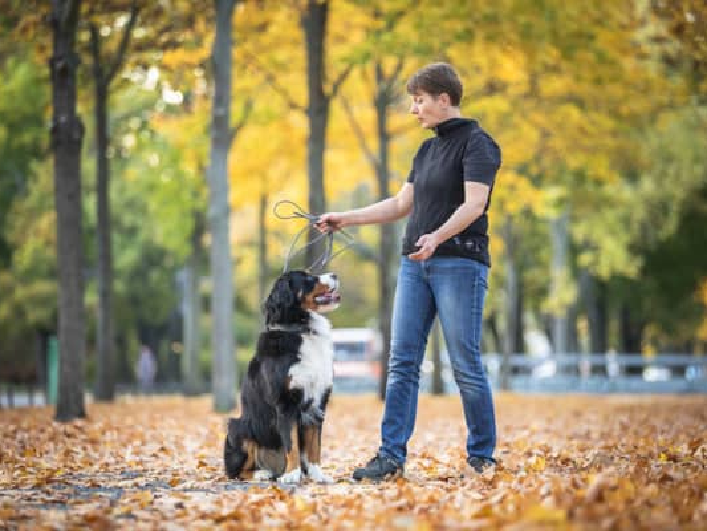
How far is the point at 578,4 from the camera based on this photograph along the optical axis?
20.4 m

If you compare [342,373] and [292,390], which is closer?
[292,390]

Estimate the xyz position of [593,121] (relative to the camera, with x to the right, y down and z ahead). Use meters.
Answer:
(5.11, -3.06, 24.13)

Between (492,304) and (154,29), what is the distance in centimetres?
2088

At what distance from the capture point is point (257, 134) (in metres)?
25.0

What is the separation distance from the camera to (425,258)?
7.03m

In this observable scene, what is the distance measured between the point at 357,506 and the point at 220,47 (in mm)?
13039

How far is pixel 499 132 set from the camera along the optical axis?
2503 centimetres

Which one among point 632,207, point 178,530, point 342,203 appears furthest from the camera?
point 342,203

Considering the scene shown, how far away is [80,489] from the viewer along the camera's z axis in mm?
7417

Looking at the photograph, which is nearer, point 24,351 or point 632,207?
point 632,207

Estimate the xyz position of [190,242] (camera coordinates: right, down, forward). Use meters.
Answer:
(-4.24, -0.60, 29.64)

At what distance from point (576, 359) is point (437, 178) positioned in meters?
32.0

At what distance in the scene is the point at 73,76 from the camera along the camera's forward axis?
14797 mm

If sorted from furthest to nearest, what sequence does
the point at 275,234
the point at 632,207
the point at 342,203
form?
the point at 342,203 > the point at 275,234 > the point at 632,207

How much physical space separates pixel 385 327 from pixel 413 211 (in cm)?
1585

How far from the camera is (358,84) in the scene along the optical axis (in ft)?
81.5

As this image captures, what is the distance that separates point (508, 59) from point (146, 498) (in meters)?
16.5

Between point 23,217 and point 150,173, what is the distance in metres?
13.1

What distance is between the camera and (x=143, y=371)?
37699 millimetres

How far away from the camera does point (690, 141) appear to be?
2892 centimetres

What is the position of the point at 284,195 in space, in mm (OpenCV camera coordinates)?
(-1722, -1739, 28434)
